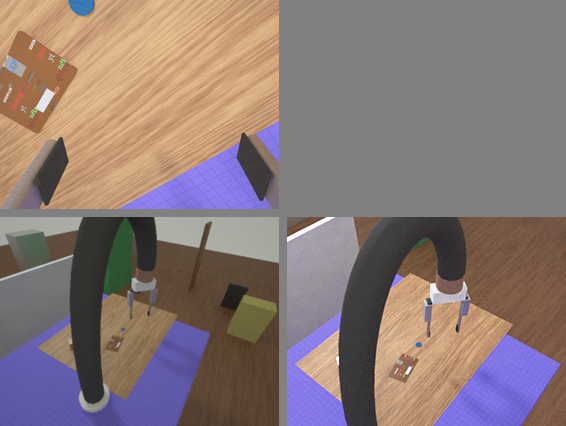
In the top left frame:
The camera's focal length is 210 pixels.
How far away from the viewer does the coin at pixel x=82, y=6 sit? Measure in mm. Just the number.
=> 160
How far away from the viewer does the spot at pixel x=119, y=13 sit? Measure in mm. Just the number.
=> 162
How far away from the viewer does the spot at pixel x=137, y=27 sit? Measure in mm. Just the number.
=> 165
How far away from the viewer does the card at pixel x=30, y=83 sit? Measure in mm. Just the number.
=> 194
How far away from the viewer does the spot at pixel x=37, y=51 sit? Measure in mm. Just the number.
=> 180
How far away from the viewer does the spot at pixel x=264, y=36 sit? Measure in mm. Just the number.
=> 159
